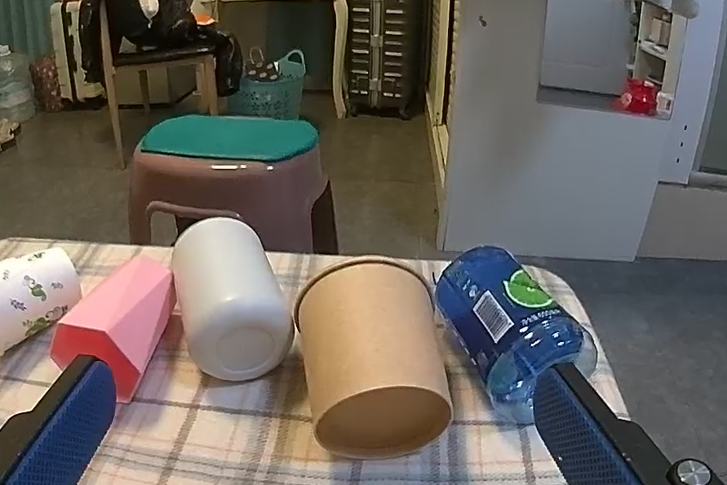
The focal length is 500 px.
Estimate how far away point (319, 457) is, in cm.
26.0
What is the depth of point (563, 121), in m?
1.127
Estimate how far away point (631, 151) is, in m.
1.135
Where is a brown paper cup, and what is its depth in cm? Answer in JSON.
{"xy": [373, 354], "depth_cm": 23.7}
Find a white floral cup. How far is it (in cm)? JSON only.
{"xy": [24, 297], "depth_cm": 31.0}
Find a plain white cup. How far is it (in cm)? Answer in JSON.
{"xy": [232, 309], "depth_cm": 28.5}
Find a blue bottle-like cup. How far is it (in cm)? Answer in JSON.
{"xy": [512, 327], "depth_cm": 26.6}
